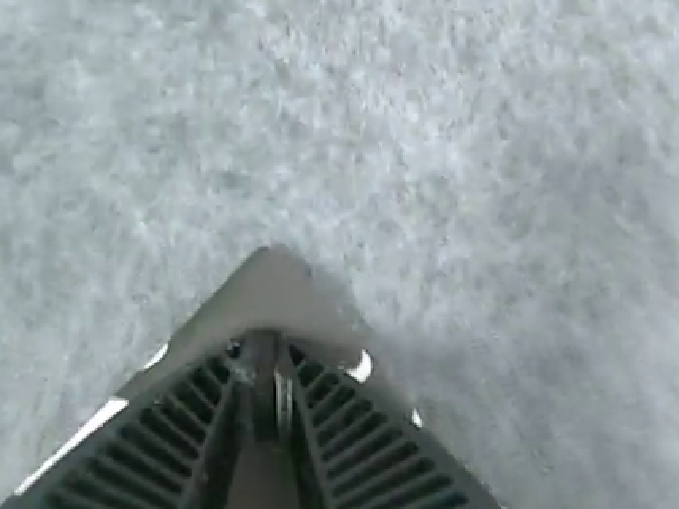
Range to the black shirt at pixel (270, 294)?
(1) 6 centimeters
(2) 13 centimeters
(2)
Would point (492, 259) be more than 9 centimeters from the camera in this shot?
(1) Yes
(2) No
(1)
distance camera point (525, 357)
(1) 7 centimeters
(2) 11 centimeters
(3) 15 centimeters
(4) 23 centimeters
(3)
